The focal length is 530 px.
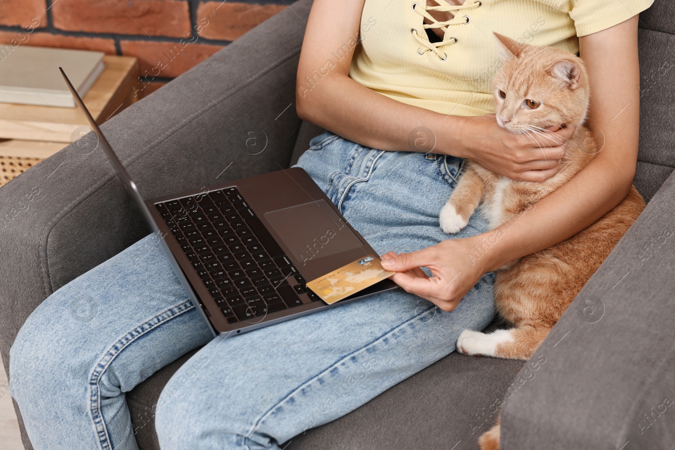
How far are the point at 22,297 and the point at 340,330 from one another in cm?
50

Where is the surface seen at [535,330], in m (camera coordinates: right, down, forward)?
(0.30, 0.16, 0.82)

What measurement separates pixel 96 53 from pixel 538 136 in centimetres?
126

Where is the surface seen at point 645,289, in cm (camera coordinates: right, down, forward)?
(35, 7, 61)

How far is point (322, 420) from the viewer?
2.17 ft

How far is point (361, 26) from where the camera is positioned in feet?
3.03

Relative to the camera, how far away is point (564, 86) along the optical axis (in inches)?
31.1

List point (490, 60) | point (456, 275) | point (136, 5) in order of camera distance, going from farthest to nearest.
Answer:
point (136, 5) → point (490, 60) → point (456, 275)

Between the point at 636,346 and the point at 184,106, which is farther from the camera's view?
the point at 184,106

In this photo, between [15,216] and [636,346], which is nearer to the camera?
[636,346]

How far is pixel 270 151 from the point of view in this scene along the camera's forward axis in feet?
3.78

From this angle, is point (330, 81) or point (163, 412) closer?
point (163, 412)

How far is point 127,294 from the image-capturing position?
0.76m

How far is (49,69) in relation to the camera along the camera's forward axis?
1439mm

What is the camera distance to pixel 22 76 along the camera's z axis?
141 cm

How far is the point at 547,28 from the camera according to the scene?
33.0 inches

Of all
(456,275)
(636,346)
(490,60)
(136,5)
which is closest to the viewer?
(636,346)

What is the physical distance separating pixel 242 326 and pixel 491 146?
46 centimetres

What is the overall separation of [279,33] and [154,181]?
457mm

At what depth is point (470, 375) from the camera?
0.74m

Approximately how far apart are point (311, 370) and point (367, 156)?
38 centimetres

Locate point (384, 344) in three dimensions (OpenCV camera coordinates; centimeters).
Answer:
(6, 15, 69)

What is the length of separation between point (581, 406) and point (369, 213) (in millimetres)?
410
